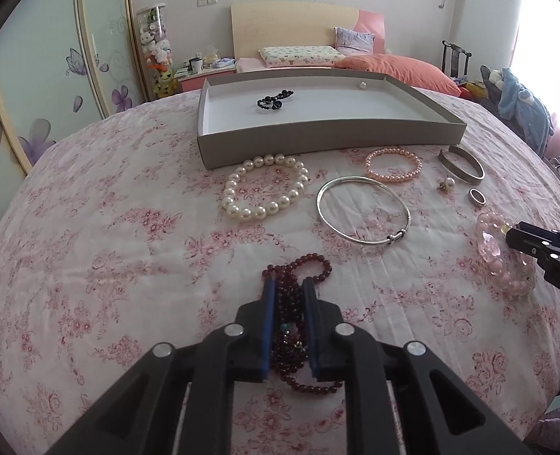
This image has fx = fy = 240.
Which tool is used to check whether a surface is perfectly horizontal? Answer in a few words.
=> A spirit level
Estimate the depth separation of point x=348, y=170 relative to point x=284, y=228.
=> Point x=348, y=170 sits 1.5 inches further back.
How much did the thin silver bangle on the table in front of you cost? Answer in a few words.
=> Can't tell from the photo.
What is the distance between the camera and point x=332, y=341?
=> I'd say 2.9 inches.
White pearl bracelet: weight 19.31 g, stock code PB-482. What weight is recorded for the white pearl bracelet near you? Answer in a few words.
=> 19.31 g
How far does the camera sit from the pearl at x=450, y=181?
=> Maybe 6.9 inches.
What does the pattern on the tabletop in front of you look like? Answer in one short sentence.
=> It has a mottled, marbled pattern in pinkish and brownish tones.
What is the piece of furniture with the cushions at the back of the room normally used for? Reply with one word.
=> Sleeping
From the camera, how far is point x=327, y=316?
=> Looks like 3.4 inches.
